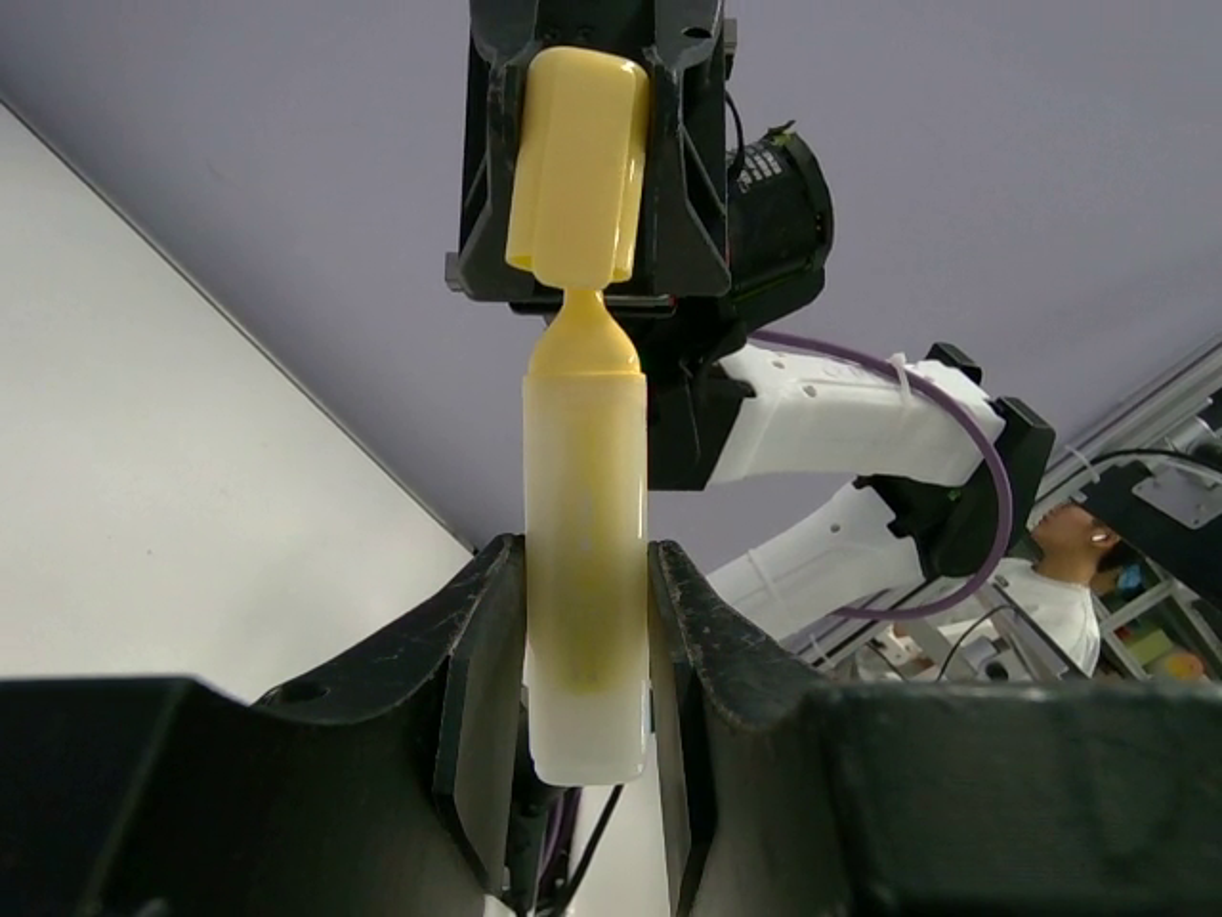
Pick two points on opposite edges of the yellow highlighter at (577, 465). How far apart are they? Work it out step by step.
Physical size ≈ 13.8 cm
Opposite edges: (577, 48), (577, 784)
Size in pixels = 784 - 48 = 736 px
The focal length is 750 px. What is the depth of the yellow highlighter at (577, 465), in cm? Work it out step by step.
Distance from the camera = focal length * physical size / size in pixels = 750 * 13.8 / 736 = 14.1 cm
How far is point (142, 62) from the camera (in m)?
0.674
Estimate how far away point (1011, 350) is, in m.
0.737
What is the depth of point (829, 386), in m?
0.375
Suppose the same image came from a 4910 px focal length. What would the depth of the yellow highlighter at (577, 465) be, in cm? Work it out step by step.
Distance from the camera = focal length * physical size / size in pixels = 4910 * 13.8 / 736 = 92.1 cm
